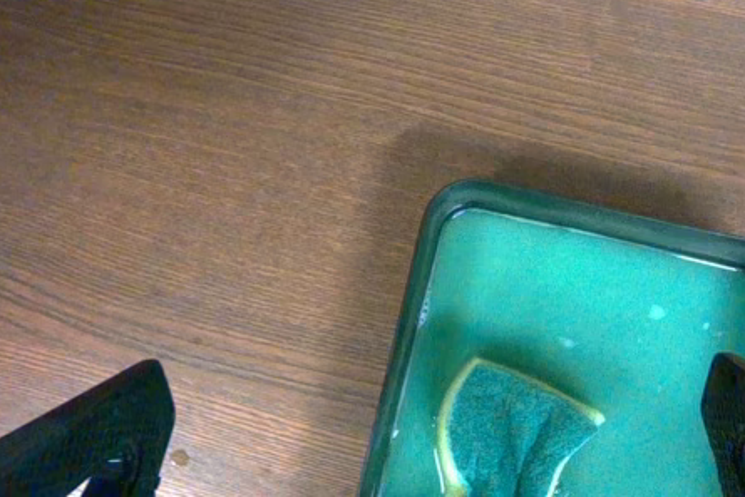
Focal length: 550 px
To move the green sponge at column 516, row 427 toward the middle of the image, do I slide it left or right?

left

If the green sponge at column 516, row 427 were shoved to the left across the picture, would it head toward the middle or the edge?

the middle

